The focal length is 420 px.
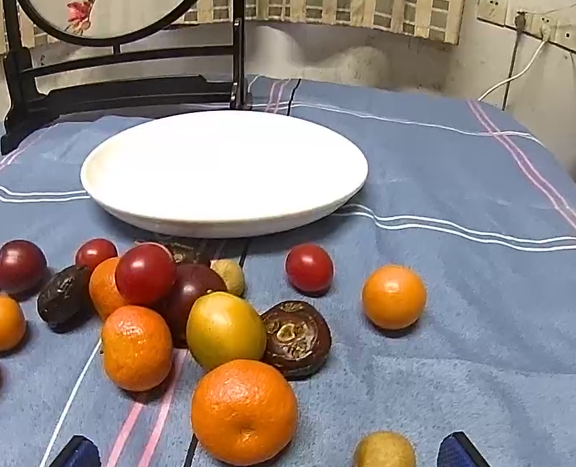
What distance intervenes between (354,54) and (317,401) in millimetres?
1147

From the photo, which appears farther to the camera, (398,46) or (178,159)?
(398,46)

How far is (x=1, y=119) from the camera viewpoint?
4.238 feet

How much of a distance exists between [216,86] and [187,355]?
422mm

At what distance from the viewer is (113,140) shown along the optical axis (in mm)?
403

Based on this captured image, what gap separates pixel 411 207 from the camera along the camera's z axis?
0.371 m

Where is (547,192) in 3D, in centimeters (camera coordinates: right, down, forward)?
(29.8, -6.2, 42.1)

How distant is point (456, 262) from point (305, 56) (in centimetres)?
102.6

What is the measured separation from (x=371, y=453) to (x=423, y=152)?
41.4 cm

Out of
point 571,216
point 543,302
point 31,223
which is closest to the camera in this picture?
point 543,302

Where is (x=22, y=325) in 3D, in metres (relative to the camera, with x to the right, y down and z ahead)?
(-0.161, 0.049, 0.214)

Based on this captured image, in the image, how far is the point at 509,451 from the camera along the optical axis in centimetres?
16.9

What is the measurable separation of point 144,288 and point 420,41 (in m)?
1.169

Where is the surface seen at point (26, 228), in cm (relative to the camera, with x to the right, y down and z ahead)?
(-23.3, -1.5, 32.8)

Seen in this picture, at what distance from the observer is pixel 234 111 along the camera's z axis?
48.2 cm

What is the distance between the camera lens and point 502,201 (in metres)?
0.399

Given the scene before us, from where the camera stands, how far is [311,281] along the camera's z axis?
0.259 meters

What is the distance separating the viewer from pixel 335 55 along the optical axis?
1.155 metres

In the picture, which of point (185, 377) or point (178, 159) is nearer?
point (185, 377)

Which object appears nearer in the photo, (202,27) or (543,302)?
(543,302)

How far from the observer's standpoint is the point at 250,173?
40.6cm

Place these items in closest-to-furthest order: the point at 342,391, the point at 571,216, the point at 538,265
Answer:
the point at 342,391
the point at 538,265
the point at 571,216

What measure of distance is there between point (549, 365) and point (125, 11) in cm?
60.4
